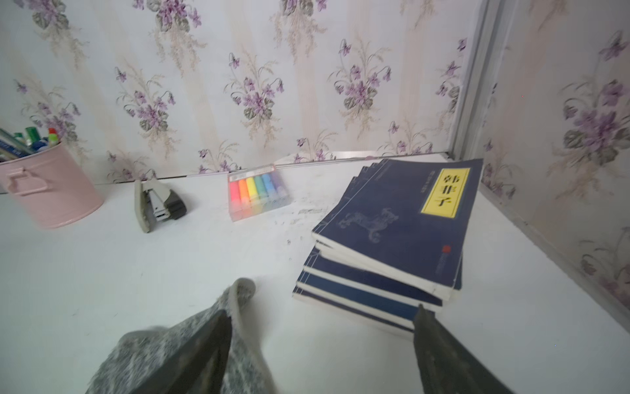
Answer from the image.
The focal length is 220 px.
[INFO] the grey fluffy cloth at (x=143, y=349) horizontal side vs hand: left
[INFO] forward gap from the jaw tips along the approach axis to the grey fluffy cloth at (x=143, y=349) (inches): 2.2
